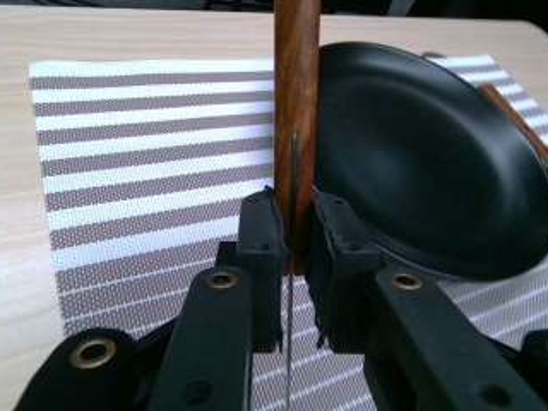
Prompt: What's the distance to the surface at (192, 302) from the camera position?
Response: 6.4 centimetres

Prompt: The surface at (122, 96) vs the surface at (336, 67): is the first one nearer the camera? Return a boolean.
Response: true

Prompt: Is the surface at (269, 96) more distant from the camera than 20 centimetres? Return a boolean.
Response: true

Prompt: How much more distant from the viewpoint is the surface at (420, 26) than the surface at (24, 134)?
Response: 21.9 centimetres

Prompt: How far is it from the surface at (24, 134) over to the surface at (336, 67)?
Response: 22.2 centimetres

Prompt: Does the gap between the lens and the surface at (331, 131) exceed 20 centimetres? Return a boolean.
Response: true

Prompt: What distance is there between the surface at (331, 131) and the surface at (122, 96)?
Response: 14.5 centimetres

